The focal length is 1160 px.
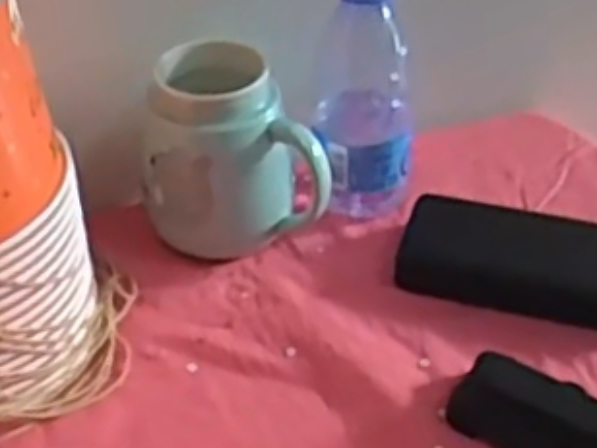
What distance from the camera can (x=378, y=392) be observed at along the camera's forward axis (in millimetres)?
618

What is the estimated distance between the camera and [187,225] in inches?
27.55

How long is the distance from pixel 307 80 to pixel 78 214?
169 millimetres

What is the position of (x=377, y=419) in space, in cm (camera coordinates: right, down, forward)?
(4.1, 10.2, 60.5)

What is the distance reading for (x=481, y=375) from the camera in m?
0.621

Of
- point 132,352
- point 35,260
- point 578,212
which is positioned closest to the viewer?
point 35,260

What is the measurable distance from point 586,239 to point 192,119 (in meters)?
0.252

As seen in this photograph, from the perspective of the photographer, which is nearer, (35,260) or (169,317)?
(35,260)

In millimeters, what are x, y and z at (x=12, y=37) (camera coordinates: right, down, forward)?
(-134, -88, 548)

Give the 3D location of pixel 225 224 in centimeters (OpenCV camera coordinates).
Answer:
(-4.4, 0.0, 69.6)

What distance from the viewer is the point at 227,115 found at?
670 millimetres

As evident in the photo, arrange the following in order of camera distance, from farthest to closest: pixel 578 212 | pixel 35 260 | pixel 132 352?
pixel 578 212, pixel 132 352, pixel 35 260

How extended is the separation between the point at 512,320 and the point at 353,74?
0.178 metres

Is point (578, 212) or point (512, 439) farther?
point (578, 212)

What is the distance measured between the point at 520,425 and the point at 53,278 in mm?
253

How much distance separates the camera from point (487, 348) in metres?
0.644

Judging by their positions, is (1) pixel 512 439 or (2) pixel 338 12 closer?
(1) pixel 512 439

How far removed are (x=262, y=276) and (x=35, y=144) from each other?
17.7 cm

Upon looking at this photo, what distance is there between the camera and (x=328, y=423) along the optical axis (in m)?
0.607

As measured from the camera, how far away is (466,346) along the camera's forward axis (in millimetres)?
647

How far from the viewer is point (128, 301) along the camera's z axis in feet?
2.220

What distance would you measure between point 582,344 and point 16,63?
0.343 m

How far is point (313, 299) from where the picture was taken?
672 mm
